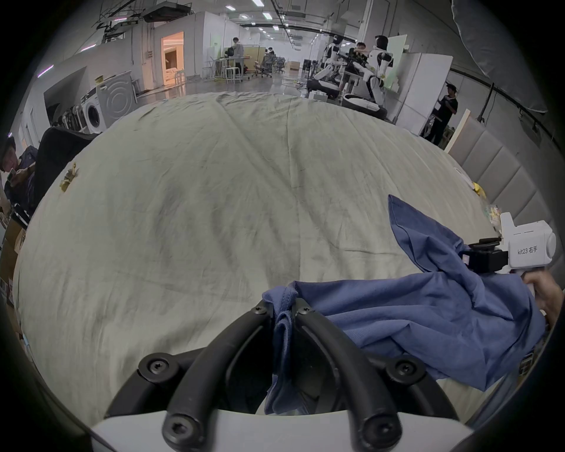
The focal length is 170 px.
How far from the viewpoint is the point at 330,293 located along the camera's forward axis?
14.0 centimetres

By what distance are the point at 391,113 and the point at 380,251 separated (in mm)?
3911

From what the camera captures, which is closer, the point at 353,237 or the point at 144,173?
the point at 353,237

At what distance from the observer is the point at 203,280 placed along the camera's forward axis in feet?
0.47

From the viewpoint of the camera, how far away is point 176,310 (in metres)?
0.12

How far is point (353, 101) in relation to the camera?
1.92 m

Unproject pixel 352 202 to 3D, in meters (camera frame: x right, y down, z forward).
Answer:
(0.102, -0.036, 0.230)

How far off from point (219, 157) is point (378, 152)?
38.1 cm

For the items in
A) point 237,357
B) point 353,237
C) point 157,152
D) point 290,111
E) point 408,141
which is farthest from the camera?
point 408,141

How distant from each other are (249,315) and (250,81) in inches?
211.78

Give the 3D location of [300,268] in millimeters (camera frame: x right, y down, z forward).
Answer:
(18, 41, 163)

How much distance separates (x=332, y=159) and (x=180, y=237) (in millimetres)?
281

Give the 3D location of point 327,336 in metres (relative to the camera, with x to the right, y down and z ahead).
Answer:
(0.020, 0.049, 0.064)

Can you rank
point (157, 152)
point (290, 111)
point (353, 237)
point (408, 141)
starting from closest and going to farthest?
point (353, 237), point (157, 152), point (290, 111), point (408, 141)

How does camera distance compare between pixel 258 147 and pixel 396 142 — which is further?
pixel 396 142

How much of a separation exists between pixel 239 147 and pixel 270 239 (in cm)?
19.5

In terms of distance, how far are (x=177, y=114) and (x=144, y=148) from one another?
23.4 centimetres

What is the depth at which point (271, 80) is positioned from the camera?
368.9 cm

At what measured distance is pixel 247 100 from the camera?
0.49 meters

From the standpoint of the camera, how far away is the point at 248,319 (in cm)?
7.9

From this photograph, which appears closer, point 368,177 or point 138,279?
point 138,279

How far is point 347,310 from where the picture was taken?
0.14m

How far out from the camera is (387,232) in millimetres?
207
